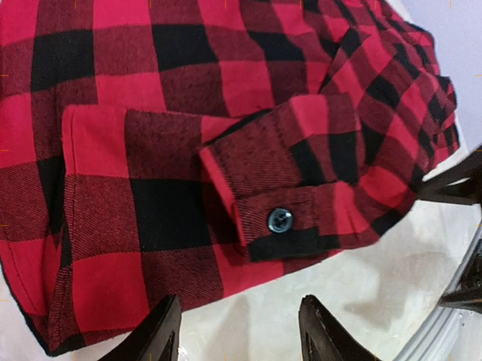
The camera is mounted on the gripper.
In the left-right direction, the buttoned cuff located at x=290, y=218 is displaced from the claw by 2.4 cm to the right.
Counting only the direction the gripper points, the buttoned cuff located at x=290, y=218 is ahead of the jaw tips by 3.8 cm.
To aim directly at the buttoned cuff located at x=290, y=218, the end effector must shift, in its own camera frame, up.
